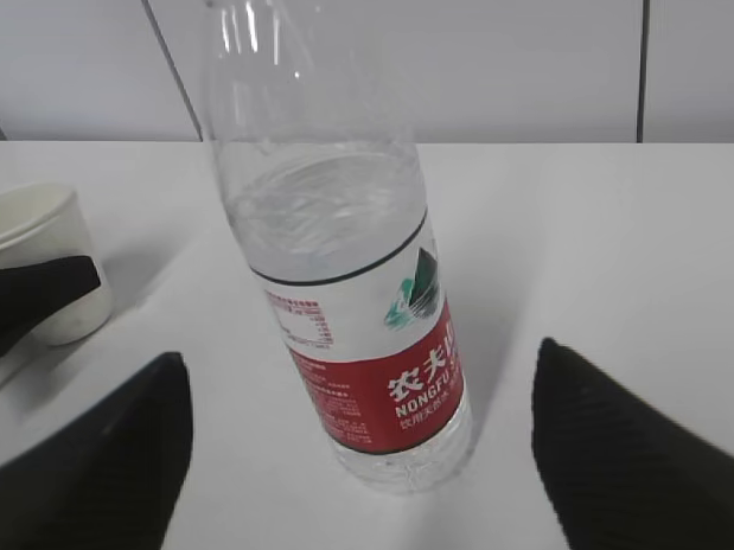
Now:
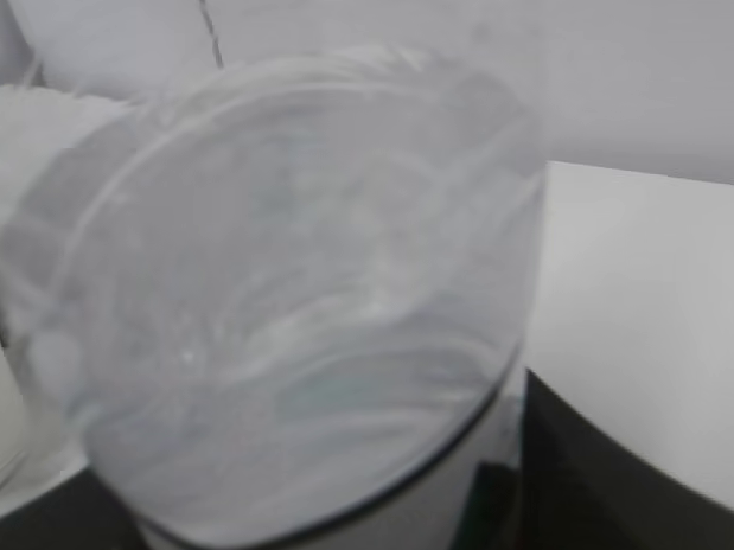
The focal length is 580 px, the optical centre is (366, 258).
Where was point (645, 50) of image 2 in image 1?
[517, 61]
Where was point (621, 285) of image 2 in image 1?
[521, 221]
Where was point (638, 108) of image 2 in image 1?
[520, 100]
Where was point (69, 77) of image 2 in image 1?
[50, 125]
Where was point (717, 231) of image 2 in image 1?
[579, 178]
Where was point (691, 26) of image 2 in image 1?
[544, 43]
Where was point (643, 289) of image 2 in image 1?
[534, 222]
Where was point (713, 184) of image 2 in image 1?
[576, 146]
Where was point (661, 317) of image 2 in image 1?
[546, 236]
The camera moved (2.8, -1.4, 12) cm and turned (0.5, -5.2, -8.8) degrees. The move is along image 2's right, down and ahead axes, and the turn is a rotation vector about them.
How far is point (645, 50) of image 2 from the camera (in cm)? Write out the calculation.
In image 1: (517, 61)
Lens distortion: small
Without the rotation = (517, 61) rotated by (-0.5, 5.2, 8.8) degrees = (603, 91)
Disparity in x = 603 - 645 = -42 px
Pixels from centre = 603 - 366 = 237 px
Depth = (focal length * move right - pixels from centre * move ahead) / disparity = (580 * 2.8 - 237 * 12) / (-42) = (1624 - 2844) / (-42) = -1220 / (-42) = 29.0 cm
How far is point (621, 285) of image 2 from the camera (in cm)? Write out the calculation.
In image 1: (521, 221)
Lens distortion: small
Without the rotation = (521, 221) rotated by (-0.5, 5.2, 8.8) degrees = (582, 254)
Disparity in x = 582 - 621 = -39 px
Pixels from centre = 582 - 366 = 216 px
Depth = (focal length * move right - pixels from centre * move ahead) / disparity = (580 * 2.8 - 216 * 12) / (-39) = (1624 - 2592) / (-39) = -968 / (-39) = 24.8 cm
